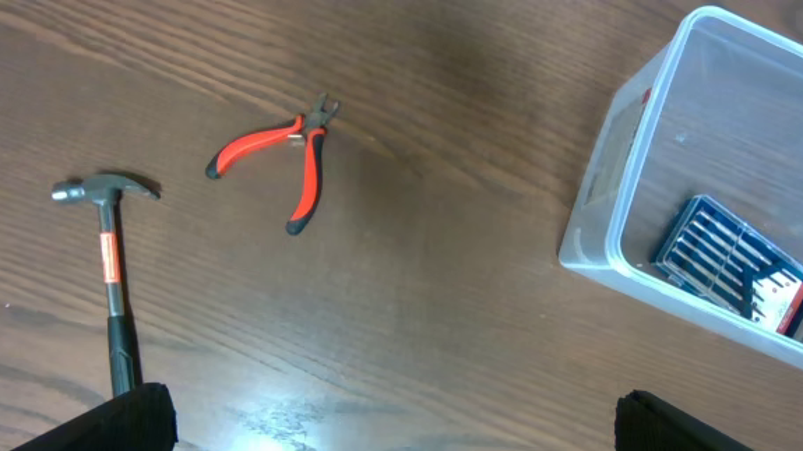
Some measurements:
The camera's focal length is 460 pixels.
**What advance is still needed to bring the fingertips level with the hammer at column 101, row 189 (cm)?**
about 23.8 centimeters

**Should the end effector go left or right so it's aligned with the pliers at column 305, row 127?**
left

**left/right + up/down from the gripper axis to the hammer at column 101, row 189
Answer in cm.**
left: 21.2 centimeters, down: 2.9 centimeters

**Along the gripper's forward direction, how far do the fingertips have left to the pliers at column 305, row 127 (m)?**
about 0.285 meters

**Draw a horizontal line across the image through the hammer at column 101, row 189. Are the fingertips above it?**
no

